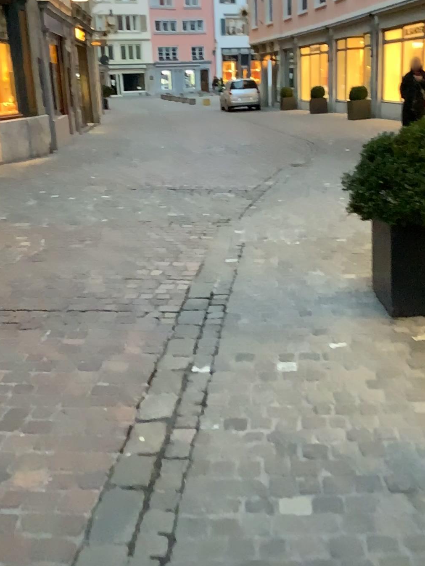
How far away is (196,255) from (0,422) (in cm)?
250

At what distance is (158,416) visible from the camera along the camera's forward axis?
268cm

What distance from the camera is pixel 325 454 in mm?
2330

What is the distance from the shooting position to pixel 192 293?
411cm

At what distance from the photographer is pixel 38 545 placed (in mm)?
1961

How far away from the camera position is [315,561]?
1828mm

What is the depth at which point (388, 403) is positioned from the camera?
2637mm

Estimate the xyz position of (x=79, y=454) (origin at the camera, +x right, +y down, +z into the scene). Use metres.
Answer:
(-0.47, 0.60, 2.42)

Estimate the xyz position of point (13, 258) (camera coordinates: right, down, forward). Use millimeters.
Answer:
(-1472, -183, 5010)

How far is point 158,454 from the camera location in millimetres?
2413

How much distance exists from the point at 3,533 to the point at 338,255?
325 centimetres

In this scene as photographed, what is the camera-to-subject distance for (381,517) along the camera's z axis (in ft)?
6.52

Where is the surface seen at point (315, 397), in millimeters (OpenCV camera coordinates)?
(423, 466, 2738)

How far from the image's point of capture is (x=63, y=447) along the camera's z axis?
97.0 inches

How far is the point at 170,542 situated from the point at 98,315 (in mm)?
1970

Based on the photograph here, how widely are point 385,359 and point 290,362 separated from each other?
431 millimetres

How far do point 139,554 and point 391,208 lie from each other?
2.09m
